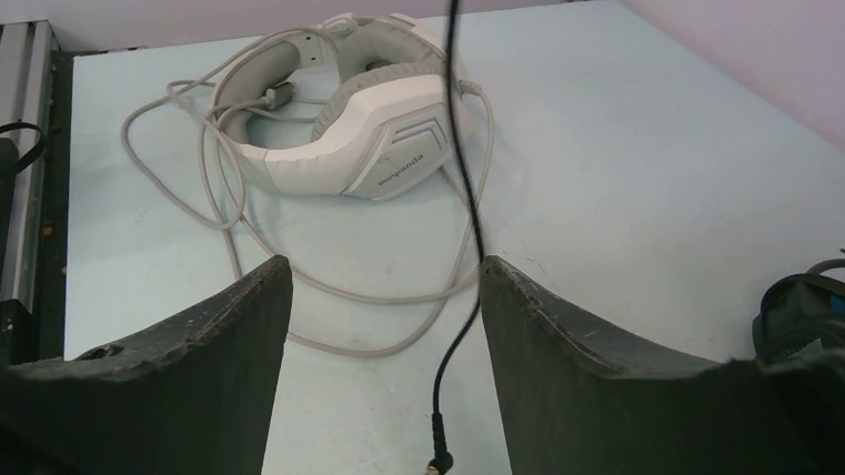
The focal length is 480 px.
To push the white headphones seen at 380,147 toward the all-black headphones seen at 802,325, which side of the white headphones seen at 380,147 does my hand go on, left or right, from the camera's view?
Left
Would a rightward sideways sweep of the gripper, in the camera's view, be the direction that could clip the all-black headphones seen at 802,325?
Yes
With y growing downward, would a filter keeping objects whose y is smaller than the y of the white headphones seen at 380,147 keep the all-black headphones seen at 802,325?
No
